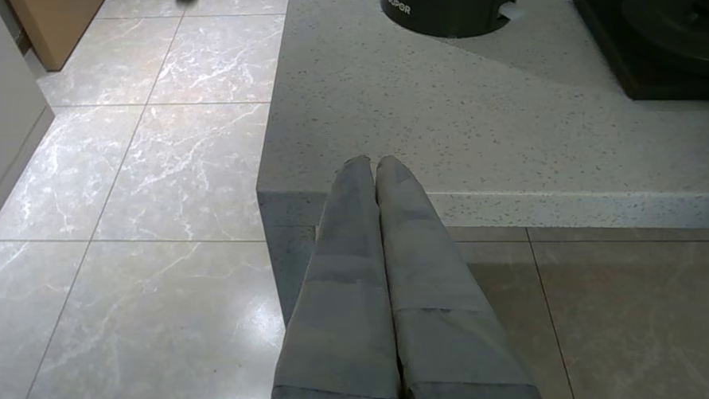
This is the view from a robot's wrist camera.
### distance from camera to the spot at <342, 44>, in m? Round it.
0.51

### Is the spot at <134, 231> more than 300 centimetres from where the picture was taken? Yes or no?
no

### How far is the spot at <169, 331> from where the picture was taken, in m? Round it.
1.24

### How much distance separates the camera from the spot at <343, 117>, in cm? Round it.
43

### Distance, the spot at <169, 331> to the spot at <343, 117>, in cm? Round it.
100

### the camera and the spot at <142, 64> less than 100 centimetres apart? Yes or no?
no

